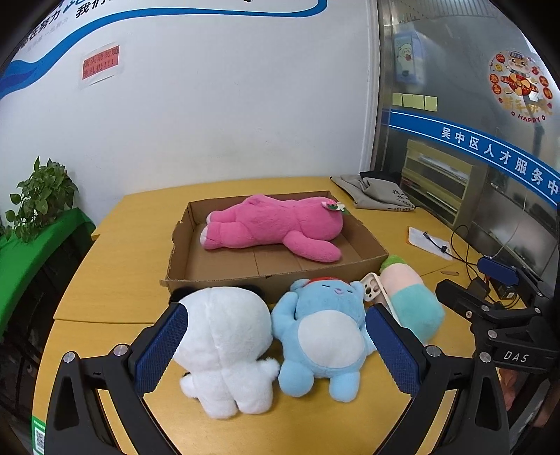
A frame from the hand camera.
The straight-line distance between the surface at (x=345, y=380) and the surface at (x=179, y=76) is 113.6 centimetres.
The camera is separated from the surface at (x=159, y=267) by 48.4 centimetres.
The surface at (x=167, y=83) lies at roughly 67.0 centimetres from the camera.
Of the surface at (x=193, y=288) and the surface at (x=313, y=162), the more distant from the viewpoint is the surface at (x=313, y=162).
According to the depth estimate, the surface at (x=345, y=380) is 23.8 centimetres from the camera.
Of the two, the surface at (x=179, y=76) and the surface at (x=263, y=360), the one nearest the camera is the surface at (x=263, y=360).
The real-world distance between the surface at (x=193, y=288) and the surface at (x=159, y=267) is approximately 22.1 centimetres.
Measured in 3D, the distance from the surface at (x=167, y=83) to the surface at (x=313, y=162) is 83.6 centimetres.
